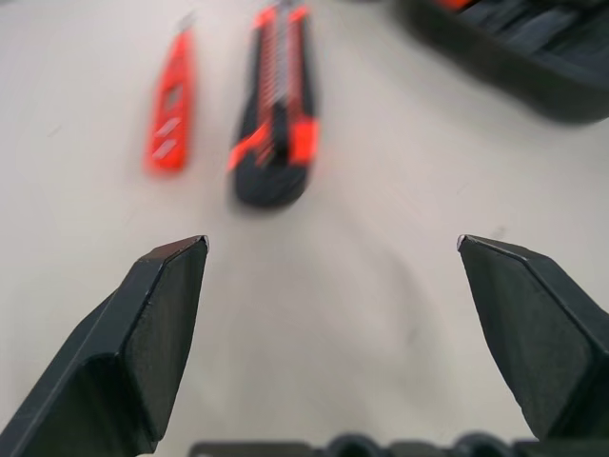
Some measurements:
delta depth point (x=443, y=26) vs point (x=475, y=273) (mm)? No need to be exact. Just the number.

102

